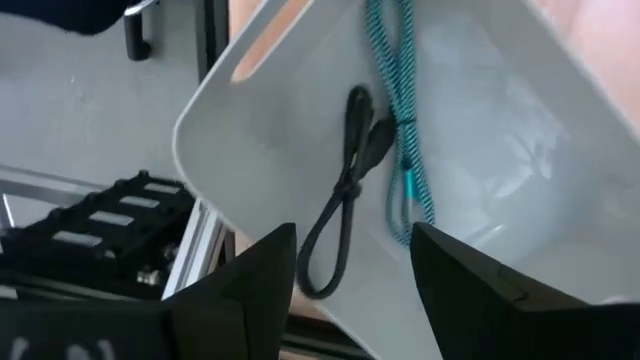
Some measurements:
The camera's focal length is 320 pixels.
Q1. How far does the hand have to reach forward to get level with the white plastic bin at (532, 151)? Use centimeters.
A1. 7.4

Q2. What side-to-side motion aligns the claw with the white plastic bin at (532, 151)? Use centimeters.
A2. right 10.4

